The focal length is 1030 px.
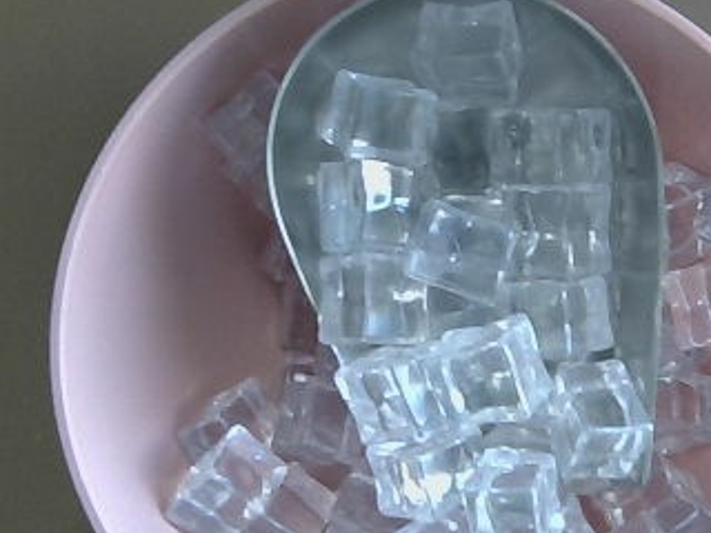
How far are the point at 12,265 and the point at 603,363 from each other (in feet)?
0.705

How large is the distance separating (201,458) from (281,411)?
26 mm

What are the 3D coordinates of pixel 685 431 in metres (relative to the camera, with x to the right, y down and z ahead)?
(0.098, 0.049, 0.297)

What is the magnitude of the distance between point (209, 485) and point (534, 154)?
0.128 m

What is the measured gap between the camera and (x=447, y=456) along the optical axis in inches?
10.40

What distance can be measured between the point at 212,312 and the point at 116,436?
0.056m

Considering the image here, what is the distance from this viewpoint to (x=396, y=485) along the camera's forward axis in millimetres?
269

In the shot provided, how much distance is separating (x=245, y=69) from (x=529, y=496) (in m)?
0.135

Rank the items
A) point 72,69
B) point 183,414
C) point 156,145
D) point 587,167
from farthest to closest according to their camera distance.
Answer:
point 72,69
point 183,414
point 156,145
point 587,167

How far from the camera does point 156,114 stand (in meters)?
0.269

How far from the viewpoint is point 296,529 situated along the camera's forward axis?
29.6 centimetres

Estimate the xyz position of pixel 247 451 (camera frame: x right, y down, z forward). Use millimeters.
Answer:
(-30, 52, 293)

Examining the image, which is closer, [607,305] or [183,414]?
[607,305]

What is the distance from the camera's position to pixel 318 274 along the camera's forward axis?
10.66 inches

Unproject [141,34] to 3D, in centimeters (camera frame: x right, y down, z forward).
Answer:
(-7.3, -8.0, 36.8)

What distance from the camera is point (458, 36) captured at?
0.256 meters

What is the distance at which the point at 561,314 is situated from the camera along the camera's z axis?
25.9cm

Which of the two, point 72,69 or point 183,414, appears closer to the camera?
point 183,414

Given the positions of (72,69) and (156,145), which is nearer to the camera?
(156,145)

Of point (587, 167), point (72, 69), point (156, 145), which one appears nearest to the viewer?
point (587, 167)

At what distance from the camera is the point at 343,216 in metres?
0.268

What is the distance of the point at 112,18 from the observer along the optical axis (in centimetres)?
36.9

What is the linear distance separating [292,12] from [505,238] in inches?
3.10
